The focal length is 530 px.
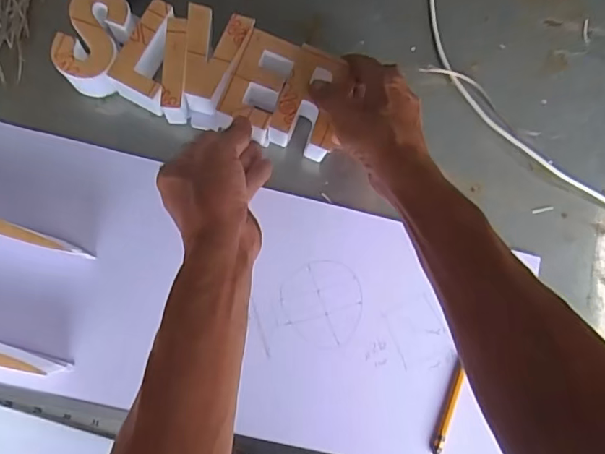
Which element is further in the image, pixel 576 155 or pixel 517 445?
pixel 576 155

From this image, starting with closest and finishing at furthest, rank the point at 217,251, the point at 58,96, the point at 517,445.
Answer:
the point at 517,445, the point at 217,251, the point at 58,96

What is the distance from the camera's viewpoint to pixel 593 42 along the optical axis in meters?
0.54

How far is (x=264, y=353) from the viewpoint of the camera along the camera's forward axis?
0.47 meters

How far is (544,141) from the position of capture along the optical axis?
51.7 centimetres

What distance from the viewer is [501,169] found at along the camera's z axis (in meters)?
0.52

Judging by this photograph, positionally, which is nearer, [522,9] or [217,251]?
[217,251]

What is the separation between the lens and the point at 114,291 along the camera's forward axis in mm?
470

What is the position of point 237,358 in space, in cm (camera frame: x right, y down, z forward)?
(-4.2, 8.4, 33.7)

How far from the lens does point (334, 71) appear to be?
0.47m

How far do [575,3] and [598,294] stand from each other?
0.29 metres

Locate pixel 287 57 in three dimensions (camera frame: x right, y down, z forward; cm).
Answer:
(-1.4, -14.9, 46.5)

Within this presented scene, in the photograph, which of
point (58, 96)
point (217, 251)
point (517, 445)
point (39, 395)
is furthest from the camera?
point (58, 96)

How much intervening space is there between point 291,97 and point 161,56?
0.397 feet

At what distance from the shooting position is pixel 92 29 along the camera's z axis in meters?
0.46

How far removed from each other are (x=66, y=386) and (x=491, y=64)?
49.6 centimetres

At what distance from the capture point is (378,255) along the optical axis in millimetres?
481

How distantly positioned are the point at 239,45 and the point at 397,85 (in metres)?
0.15

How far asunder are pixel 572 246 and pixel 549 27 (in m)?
0.22

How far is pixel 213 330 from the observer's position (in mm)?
328

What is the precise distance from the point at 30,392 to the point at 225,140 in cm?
27.7

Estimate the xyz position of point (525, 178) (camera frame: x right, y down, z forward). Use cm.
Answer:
(21.1, -4.6, 51.3)
